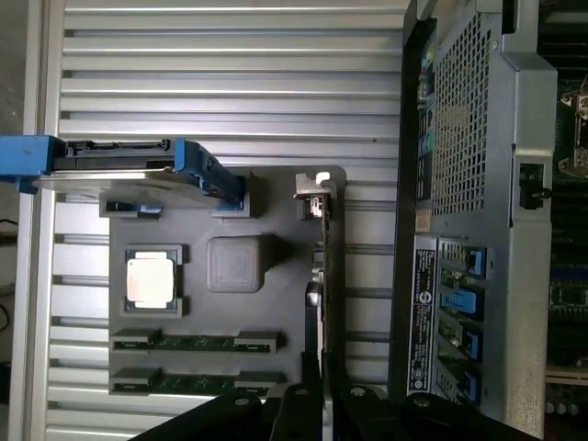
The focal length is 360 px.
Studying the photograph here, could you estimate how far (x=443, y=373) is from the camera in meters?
0.270

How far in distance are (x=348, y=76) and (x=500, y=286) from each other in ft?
0.777

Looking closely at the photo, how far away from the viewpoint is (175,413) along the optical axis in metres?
0.331

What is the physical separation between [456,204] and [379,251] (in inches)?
4.46

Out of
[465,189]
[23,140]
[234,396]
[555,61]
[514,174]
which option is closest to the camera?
[234,396]

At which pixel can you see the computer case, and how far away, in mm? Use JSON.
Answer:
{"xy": [514, 276], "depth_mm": 153}

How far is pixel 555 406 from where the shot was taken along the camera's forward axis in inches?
11.40

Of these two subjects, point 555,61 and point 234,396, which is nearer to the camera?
point 234,396

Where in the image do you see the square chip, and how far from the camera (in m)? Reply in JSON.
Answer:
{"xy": [151, 281], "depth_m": 0.311}

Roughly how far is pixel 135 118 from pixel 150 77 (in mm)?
41

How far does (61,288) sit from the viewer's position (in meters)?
0.341

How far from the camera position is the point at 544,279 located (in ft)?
0.497

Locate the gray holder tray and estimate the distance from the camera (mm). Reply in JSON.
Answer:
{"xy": [198, 308], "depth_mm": 325}

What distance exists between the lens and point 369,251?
0.323 metres

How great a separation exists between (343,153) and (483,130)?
15.4cm

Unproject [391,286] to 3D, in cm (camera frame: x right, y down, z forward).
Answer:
(8.8, 5.5, 32.1)

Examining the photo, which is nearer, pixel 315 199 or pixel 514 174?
pixel 514 174

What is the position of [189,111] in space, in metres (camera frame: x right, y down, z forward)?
(-0.096, -0.106, 0.336)

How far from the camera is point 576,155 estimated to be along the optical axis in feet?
0.971

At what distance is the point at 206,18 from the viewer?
33.7 centimetres
